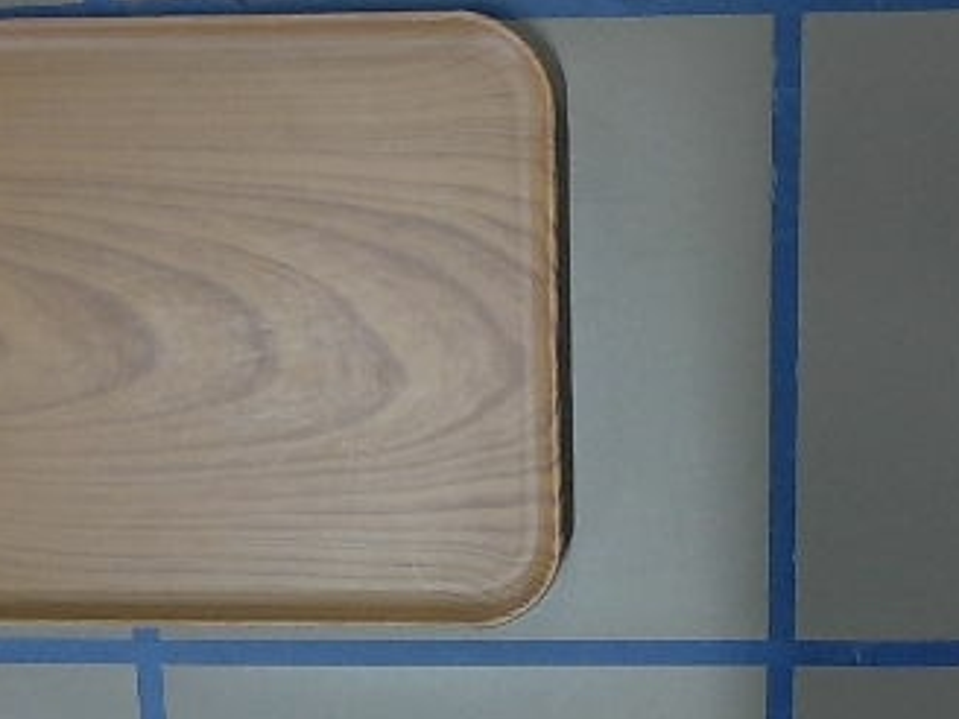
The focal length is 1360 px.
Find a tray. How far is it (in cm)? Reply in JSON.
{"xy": [124, 320], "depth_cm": 50.1}
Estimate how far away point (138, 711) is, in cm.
53.0
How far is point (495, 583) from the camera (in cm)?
51.2
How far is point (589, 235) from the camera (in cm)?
48.8
